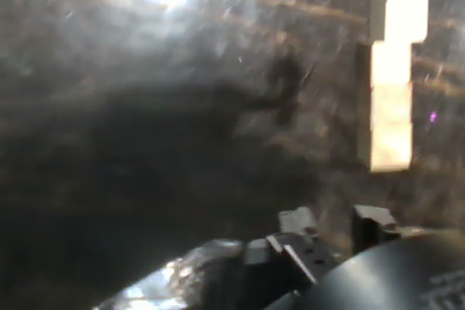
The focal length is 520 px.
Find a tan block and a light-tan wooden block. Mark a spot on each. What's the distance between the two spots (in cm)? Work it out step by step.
Tan block: at (385, 100), depth ≈ 37.7 cm
Light-tan wooden block: at (385, 141), depth ≈ 38.2 cm
Offset in the image plane ≈ 3.0 cm
Depth offset = 38.2 - 37.7 = 0.5 cm
Total distance = sqrt(offset in the image plane^2 + depth offset^2) = sqrt(3.0^2 + 0.5^2) = 3.0 cm
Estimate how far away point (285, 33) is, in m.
0.386
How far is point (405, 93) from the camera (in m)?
0.378
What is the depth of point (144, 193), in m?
0.388
